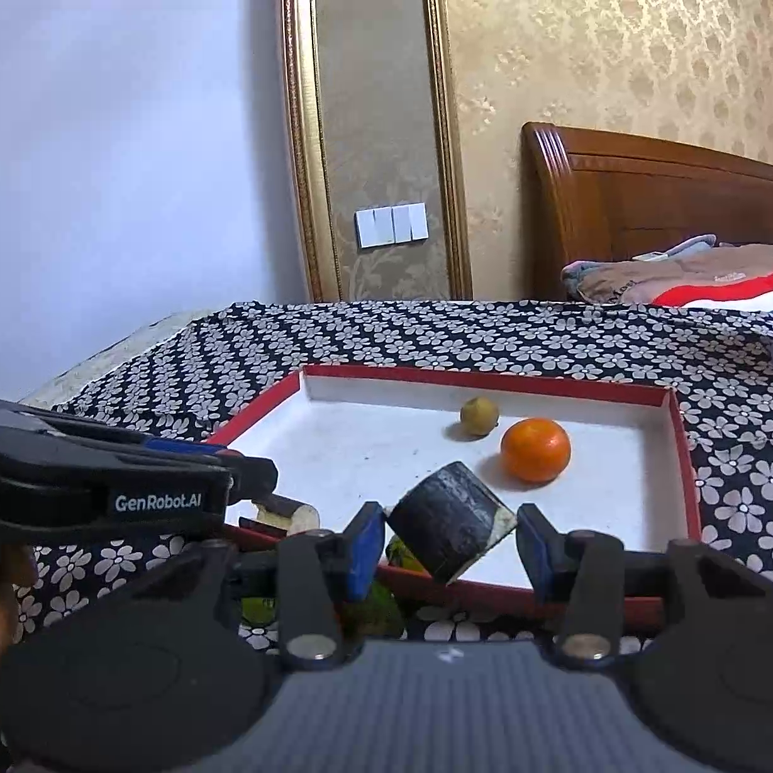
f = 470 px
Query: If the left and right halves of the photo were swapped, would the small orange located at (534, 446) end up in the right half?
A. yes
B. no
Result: B. no
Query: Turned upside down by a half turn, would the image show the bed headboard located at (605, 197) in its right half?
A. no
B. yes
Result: A. no
